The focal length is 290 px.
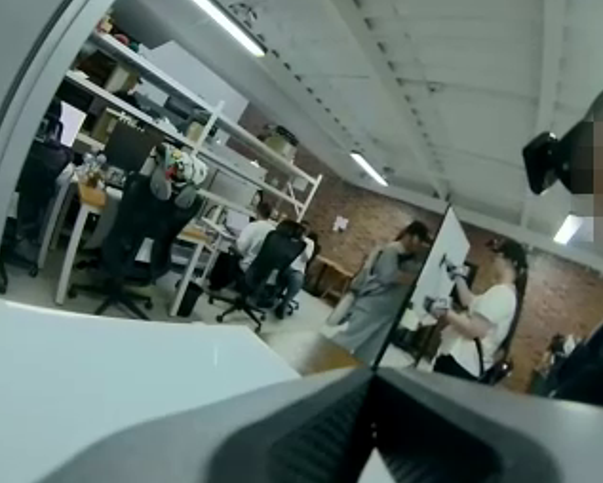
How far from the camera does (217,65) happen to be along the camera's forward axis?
2983mm

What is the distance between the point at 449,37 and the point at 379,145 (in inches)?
102.28

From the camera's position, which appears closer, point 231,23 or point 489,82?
point 489,82

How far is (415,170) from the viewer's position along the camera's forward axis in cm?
420.3

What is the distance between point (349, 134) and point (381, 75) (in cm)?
208.8

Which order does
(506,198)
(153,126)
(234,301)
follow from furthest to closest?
(506,198) > (234,301) > (153,126)

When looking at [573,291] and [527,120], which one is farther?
[573,291]

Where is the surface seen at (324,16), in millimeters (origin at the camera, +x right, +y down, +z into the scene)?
(125, -1883, 2012)

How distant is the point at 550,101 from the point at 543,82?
189 millimetres

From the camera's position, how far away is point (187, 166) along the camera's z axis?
5.050 ft

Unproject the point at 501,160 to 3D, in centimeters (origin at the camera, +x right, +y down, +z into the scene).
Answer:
(222.1, -91.5, 266.0)

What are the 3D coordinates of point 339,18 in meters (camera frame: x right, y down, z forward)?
(0.220, -1.630, 1.747)

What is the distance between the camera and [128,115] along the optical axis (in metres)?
2.214

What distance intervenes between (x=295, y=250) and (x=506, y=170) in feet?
8.585

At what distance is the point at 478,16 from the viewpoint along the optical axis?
1.260 m

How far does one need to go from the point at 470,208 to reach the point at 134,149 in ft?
14.715

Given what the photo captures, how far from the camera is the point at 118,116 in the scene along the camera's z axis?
2.100 metres

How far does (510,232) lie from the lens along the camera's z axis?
3.714m

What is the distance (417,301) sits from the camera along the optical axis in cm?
163.4

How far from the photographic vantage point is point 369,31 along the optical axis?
1918 millimetres

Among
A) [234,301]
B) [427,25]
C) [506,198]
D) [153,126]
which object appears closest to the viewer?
[427,25]

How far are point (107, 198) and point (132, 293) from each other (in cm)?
84.6
